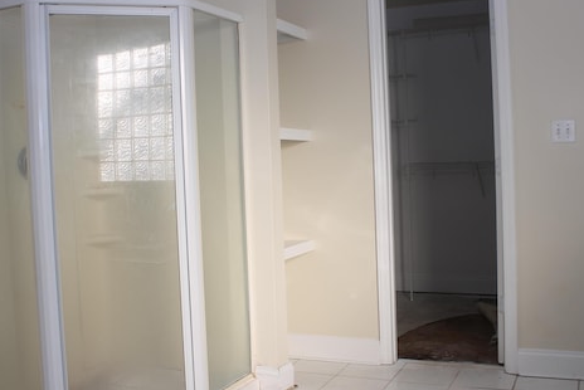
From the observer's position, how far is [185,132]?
2.79 meters

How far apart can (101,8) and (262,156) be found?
0.98m

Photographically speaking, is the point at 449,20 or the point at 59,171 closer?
the point at 59,171

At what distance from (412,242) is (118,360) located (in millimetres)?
3062

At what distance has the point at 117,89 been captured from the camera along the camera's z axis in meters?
2.73

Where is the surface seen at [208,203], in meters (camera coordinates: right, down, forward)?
(-0.37, 0.04, 2.96)

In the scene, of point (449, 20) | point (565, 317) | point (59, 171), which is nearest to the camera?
point (59, 171)

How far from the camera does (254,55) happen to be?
3.16m

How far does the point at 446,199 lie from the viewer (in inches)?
206

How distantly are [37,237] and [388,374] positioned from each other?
6.08 ft

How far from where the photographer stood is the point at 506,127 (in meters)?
3.25

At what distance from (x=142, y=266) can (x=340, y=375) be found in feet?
4.15

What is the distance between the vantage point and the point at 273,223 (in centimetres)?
319

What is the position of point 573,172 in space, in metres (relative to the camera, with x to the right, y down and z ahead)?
(1.35, -0.11, 3.16)

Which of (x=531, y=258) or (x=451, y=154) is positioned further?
(x=451, y=154)

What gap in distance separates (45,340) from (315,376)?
55.3 inches

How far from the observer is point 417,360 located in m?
3.65

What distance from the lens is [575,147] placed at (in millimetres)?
3147

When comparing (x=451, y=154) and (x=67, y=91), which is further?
(x=451, y=154)

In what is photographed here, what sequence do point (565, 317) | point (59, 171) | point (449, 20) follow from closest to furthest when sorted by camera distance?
point (59, 171), point (565, 317), point (449, 20)

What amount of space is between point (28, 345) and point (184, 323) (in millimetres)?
614

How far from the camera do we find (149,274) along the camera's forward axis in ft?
9.26

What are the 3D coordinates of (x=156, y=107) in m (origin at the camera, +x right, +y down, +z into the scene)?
(-0.56, -0.36, 2.78)
